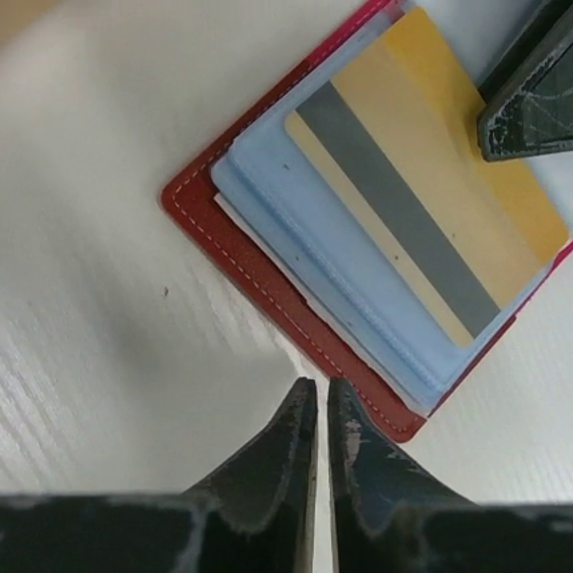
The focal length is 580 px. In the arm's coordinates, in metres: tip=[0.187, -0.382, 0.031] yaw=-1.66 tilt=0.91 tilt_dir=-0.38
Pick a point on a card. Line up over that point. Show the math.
Card: pixel (456, 214)
Going straight down, the gripper lands at: (297, 381)
Gap right in the picture ≈ 0.044 m
Gap up in the picture ≈ 0.048 m
Picture right, in the arm's axes = (cos(yaw), sin(yaw)) = (cos(-1.66), sin(-1.66)) = (-0.089, -0.996)
Picture up, in the arm's axes = (-sin(yaw), cos(yaw)) = (0.996, -0.089)
Move = gap right × picture right + gap up × picture up = 0.044 × (-0.089, -0.996) + 0.048 × (0.996, -0.089) = (0.044, -0.048) m
New position = tip + move = (0.187, -0.382) + (0.044, -0.048) = (0.231, -0.430) m
Length of the move = √(0.044² + (-0.048)²) = 0.065 m
Lined up already (within 0.02 m)? 0.065 ≥ 0.02, so no
